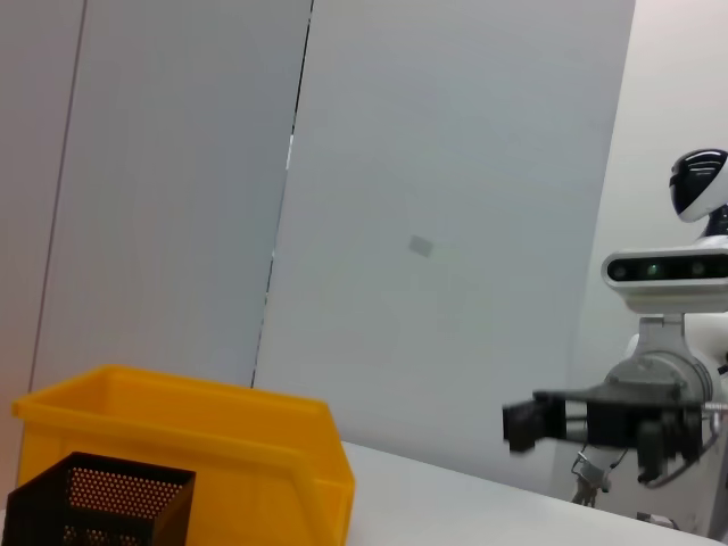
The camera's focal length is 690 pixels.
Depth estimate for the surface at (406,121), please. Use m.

0.887 metres

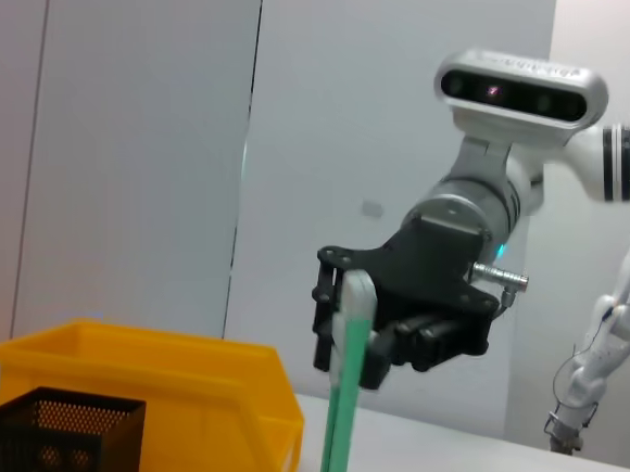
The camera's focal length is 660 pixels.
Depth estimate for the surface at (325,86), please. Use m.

0.929 metres

